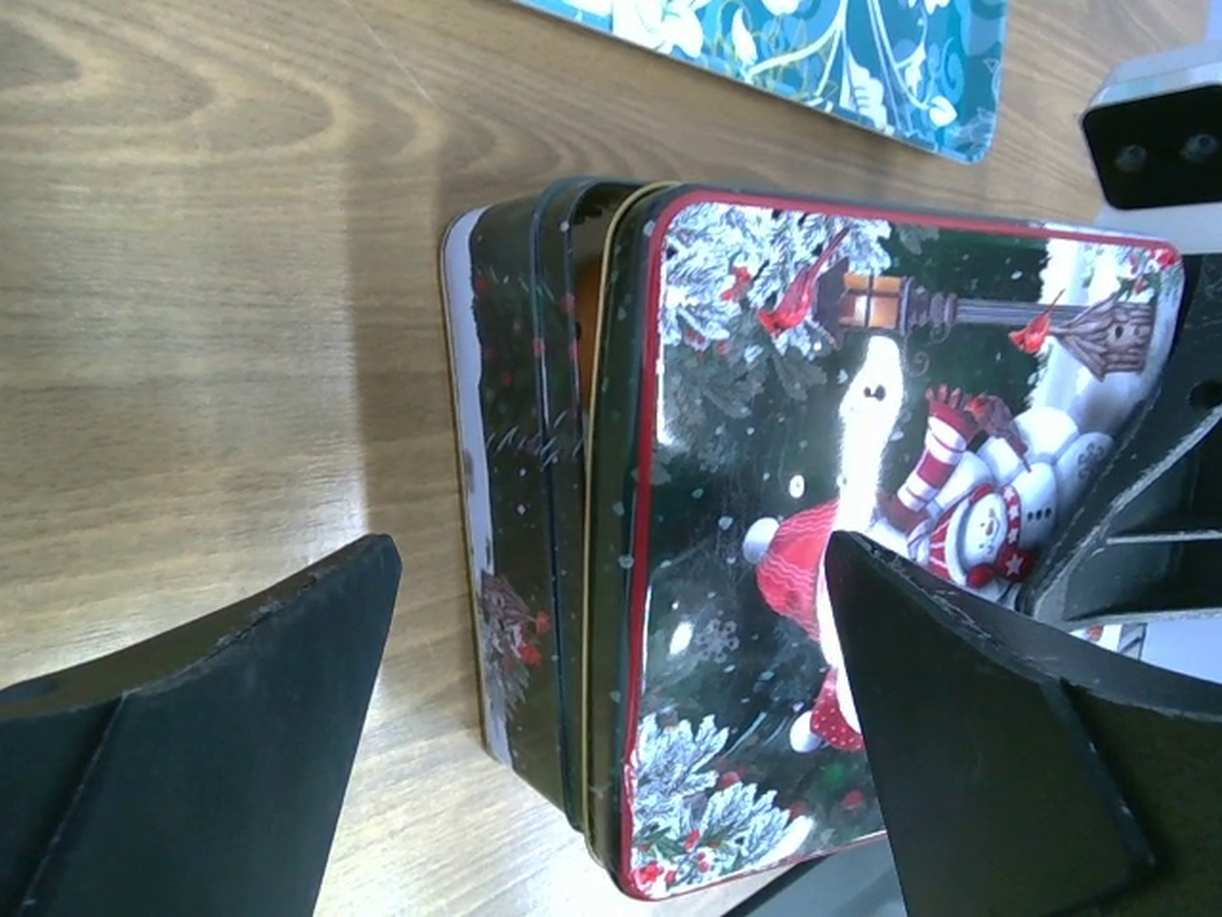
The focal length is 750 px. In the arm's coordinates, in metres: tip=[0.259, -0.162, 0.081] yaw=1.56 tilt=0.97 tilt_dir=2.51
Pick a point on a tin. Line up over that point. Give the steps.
Tin: at (506, 478)
Going straight down, the gripper lands at: (434, 499)
Offset right in the image ~ 0.008 m
Offset up in the image ~ 0.008 m
Image right, in the arm's axes = (cos(yaw), sin(yaw)) = (cos(1.56), sin(1.56)) = (0.011, 1.000)
Image up, in the arm's axes = (-sin(yaw), cos(yaw)) = (-1.000, 0.011)
Move = offset right * image right + offset up * image up = 0.008 * (0.011, 1.000) + 0.008 * (-1.000, 0.011) = (-0.008, 0.008) m
New position = tip + move = (0.259, -0.162) + (-0.008, 0.008) = (0.251, -0.154) m
Length of the move = sqrt((-0.008)**2 + 0.008**2) = 0.011 m
Lined up before moving (within 0.02 m)? 0.011 < 0.02, so yes
